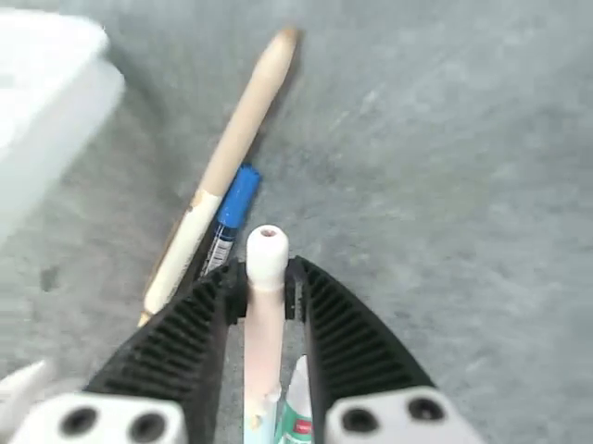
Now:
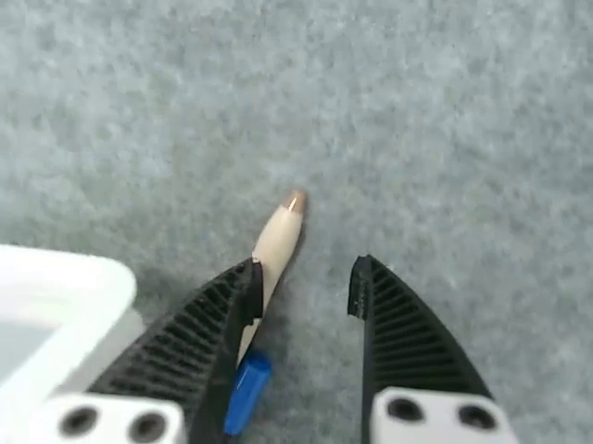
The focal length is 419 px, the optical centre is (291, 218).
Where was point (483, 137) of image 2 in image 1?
out of view
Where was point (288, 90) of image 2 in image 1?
out of view
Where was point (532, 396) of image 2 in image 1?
[472, 210]
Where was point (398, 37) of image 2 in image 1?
out of view
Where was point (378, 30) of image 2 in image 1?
out of view
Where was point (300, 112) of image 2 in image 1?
out of view
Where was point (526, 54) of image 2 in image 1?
out of view
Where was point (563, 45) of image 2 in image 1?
out of view
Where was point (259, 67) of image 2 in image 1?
out of view
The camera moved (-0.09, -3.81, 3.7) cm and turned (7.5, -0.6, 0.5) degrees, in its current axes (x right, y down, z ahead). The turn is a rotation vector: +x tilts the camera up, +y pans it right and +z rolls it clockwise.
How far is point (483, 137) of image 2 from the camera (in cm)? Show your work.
Same point in image 1: out of view, so can't triangulate
Depth ≈ 11.7 cm
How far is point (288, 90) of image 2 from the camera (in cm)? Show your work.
Same point in image 1: out of view, so can't triangulate
Depth ≈ 11.8 cm
